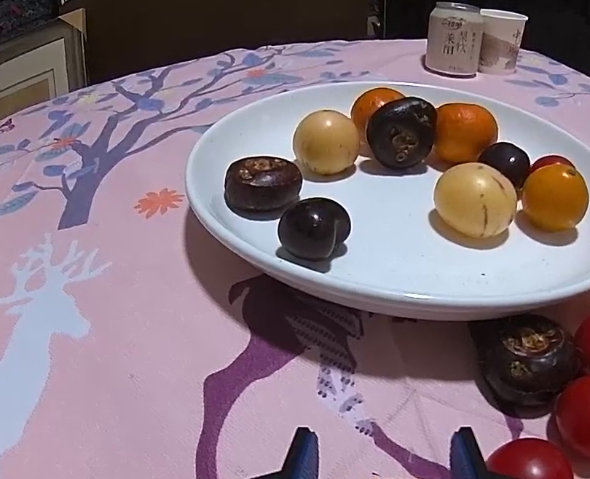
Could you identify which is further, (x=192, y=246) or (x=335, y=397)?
(x=192, y=246)

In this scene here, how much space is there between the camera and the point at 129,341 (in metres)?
0.188

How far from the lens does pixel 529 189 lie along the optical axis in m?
0.215

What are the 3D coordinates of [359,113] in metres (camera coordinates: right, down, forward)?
(0.039, -0.084, 0.287)

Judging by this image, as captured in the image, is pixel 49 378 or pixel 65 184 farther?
pixel 65 184

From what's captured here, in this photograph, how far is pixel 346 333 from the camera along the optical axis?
0.594 ft

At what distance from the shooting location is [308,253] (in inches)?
7.70

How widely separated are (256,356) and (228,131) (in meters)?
0.162

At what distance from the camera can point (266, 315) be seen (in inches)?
7.61

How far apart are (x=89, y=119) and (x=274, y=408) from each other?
41.0cm

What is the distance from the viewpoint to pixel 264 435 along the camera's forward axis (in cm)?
14.7

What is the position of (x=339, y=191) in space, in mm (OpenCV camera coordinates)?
(25, -28, 260)

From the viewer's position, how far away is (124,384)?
16.9 cm

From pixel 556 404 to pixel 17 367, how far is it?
0.233m

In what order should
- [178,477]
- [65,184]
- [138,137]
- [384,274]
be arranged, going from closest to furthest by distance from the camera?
1. [178,477]
2. [384,274]
3. [65,184]
4. [138,137]

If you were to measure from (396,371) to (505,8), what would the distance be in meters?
1.400

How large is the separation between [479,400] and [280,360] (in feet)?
0.263

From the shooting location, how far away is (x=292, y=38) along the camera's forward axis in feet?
4.099

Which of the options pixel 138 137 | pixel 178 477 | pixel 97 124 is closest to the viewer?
pixel 178 477

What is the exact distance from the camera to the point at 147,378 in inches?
6.72

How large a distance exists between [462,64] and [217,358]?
0.461 meters

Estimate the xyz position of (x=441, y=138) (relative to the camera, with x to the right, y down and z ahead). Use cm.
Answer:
(9.0, -6.7, 27.0)
